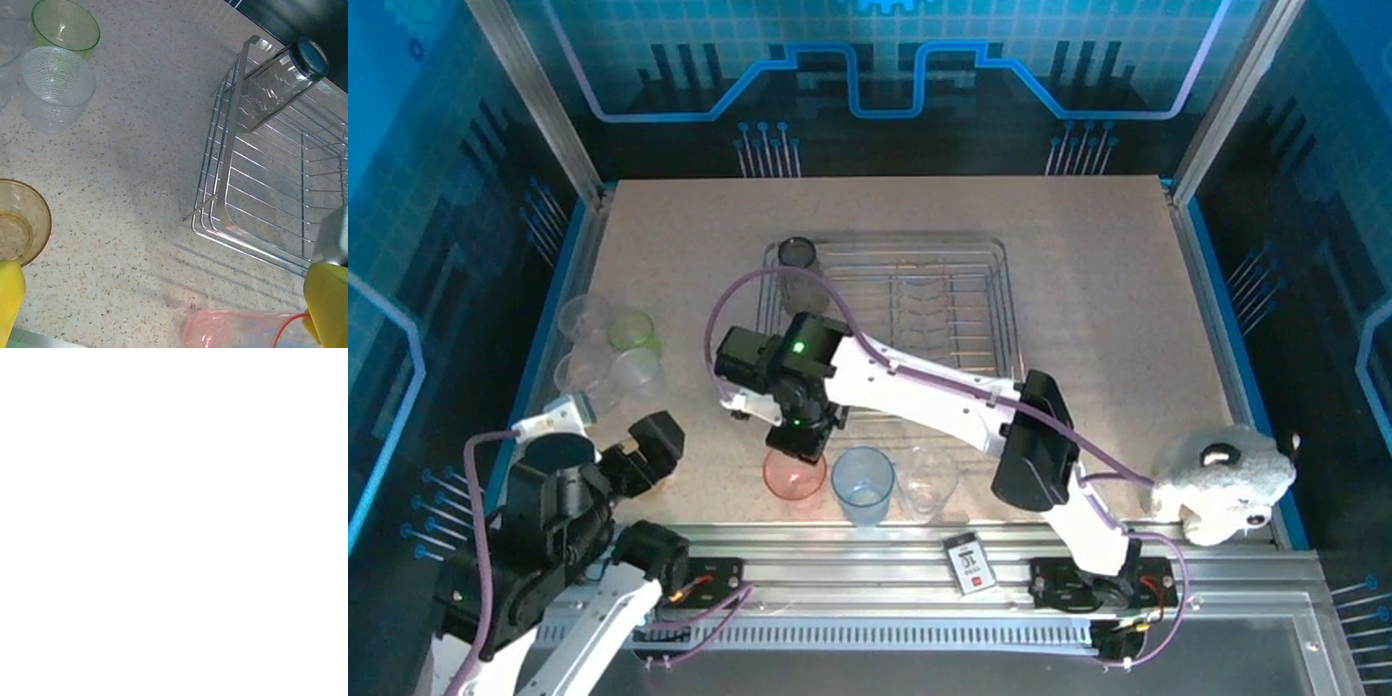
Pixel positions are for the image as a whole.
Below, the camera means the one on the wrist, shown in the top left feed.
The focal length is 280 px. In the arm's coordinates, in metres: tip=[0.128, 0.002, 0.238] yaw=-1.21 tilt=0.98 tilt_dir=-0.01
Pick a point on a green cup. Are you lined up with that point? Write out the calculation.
Green cup: at (65, 27)
Spot straight below the gripper: (54, 289)
Error right in the picture ≈ -0.039 m, ignoring height (the point only appears right of the landing spot because of the viewpoint)
Error up in the picture ≈ 0.300 m
Picture right, in the arm's axes = (cos(yaw), sin(yaw)) = (cos(-1.21), sin(-1.21)) = (0.353, -0.936)
Picture up, in the arm's axes = (-sin(yaw), cos(yaw)) = (0.936, 0.353)
Move = error right × picture right + error up × picture up = -0.039 × (0.353, -0.936) + 0.300 × (0.936, 0.353) = (0.267, 0.142) m
Target = tip + move = (0.128, 0.002) + (0.267, 0.142) = (0.395, 0.144) m
Length of the move = √(0.267² + 0.142²) = 0.302 m
Lined up (within 0.02 m)? 0.302 ≥ 0.02, so no
